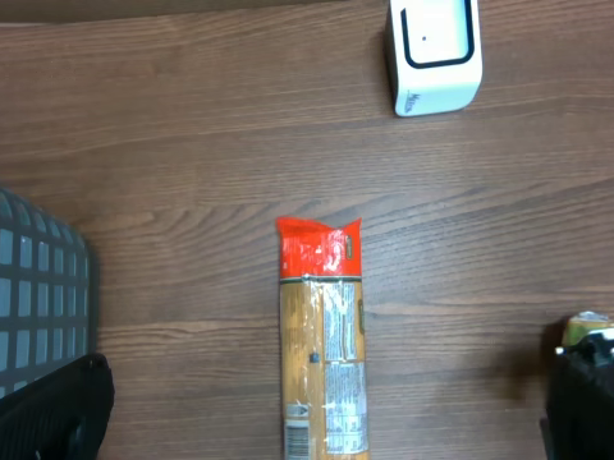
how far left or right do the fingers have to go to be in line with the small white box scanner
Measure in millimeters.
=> 111 mm to the right
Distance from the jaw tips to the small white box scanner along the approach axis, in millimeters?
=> 405 mm
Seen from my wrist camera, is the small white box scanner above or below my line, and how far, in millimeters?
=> 75 mm up
